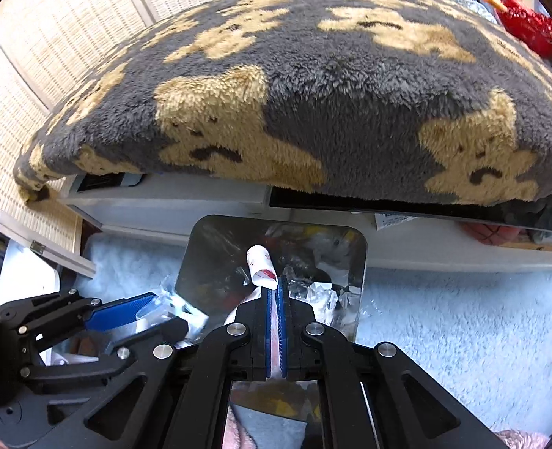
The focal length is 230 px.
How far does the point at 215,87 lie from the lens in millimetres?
111

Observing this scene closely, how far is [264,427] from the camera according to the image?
0.324 metres

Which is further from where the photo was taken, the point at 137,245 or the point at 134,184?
the point at 137,245

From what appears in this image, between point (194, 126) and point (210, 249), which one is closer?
point (194, 126)

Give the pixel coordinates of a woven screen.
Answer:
(11, 102)

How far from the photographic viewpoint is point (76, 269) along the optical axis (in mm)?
488

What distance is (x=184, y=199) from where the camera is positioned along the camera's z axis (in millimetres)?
294

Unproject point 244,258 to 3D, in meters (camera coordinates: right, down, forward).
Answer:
(-0.031, 0.035, 0.234)

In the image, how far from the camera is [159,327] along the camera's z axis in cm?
11.2

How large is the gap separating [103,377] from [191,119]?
0.149 meters

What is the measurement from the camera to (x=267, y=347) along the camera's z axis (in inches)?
2.94

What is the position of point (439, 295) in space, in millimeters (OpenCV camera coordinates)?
(330, 141, 368)

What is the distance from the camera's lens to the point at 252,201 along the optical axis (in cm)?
27.2

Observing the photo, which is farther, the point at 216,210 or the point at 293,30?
the point at 216,210

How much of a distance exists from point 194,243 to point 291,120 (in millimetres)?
186

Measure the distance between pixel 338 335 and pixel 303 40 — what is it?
0.158 m

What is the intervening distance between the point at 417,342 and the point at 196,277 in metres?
0.407

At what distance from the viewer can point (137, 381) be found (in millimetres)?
50
